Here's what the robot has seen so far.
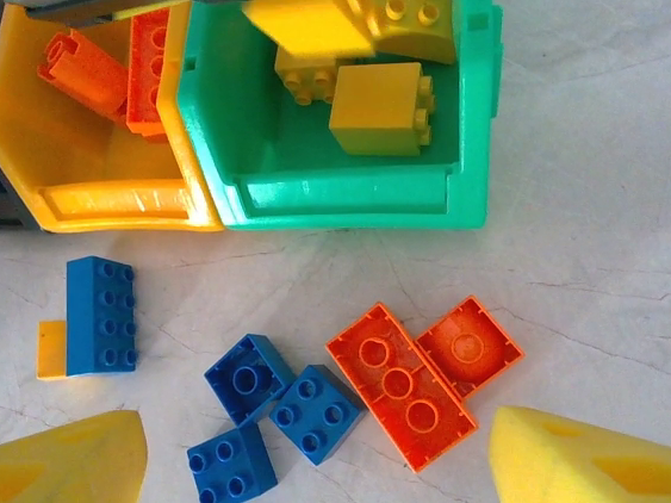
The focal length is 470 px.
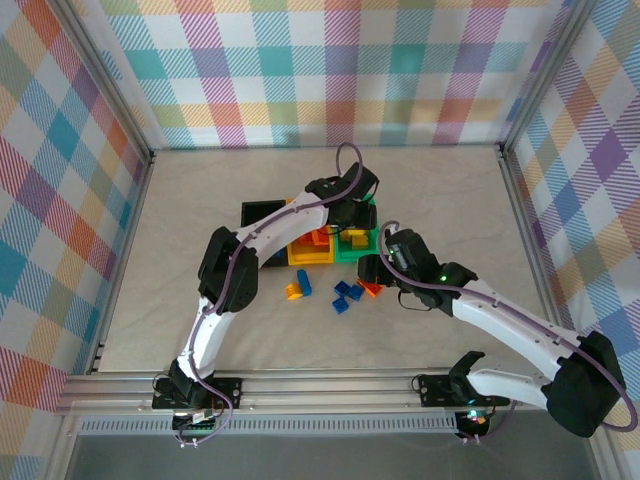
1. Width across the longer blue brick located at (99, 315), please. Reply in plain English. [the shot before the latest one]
The true width of the longer blue brick located at (99, 315) is 0.035 m.
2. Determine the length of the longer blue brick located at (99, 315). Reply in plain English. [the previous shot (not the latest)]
The span of the longer blue brick located at (99, 315) along its longest direction is 0.063 m.
